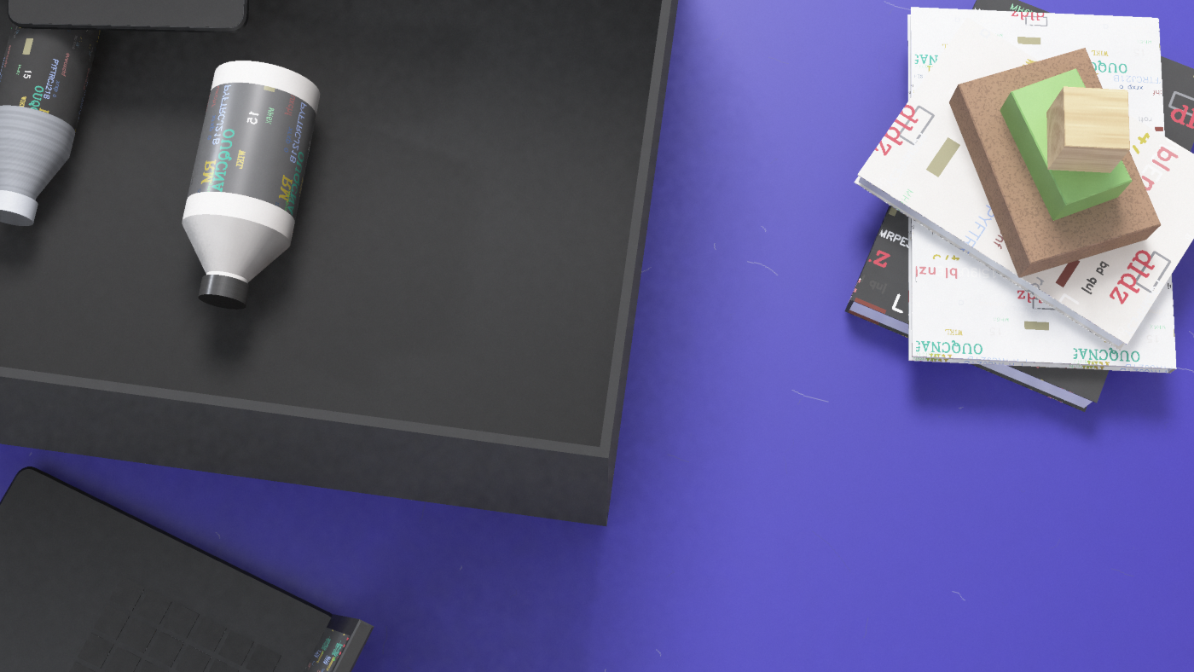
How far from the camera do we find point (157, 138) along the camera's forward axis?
1.059 meters

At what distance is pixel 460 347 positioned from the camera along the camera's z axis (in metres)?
1.020

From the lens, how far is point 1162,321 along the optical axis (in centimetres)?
98.8

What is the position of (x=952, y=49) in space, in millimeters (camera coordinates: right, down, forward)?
(229, -185, 1022)

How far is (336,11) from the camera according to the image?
1084 millimetres

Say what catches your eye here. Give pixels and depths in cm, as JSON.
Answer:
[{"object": "bottle", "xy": [248, 175], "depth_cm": 98.0}]

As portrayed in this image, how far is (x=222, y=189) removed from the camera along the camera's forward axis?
977 millimetres

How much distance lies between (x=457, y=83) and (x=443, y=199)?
84 millimetres

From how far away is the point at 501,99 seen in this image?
3.499 feet

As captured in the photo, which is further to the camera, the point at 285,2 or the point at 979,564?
the point at 285,2

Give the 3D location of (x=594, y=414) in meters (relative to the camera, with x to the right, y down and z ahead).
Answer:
(-0.001, 0.050, 1.008)

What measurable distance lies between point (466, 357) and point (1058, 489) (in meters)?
0.385

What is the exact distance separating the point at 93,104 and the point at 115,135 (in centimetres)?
2.8

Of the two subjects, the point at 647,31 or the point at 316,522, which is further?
the point at 647,31

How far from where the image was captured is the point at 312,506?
3.266 ft

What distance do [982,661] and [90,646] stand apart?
1.781 feet

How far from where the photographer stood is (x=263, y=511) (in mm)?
995
